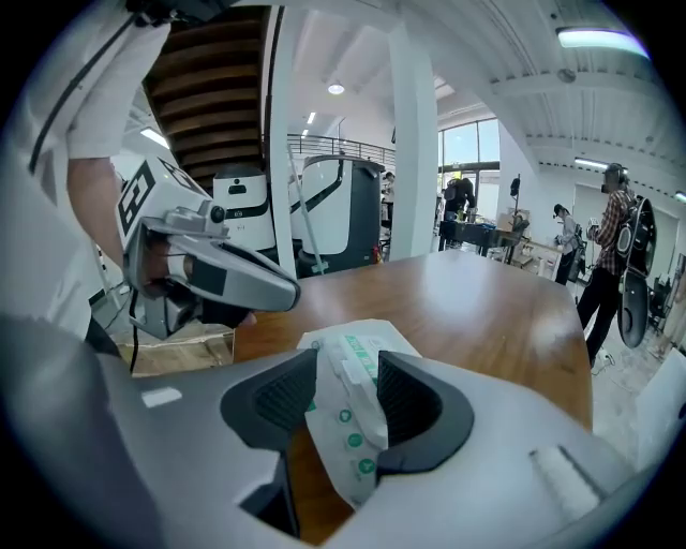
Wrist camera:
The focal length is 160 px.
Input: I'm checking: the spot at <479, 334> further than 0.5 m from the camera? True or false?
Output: False.
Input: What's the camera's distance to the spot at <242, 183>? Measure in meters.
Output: 1.237 m.
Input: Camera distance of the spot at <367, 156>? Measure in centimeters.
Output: 601.8 cm.
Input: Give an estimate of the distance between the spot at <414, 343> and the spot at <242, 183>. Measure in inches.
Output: 68.0 in.
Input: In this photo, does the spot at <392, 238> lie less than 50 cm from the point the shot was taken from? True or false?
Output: False.
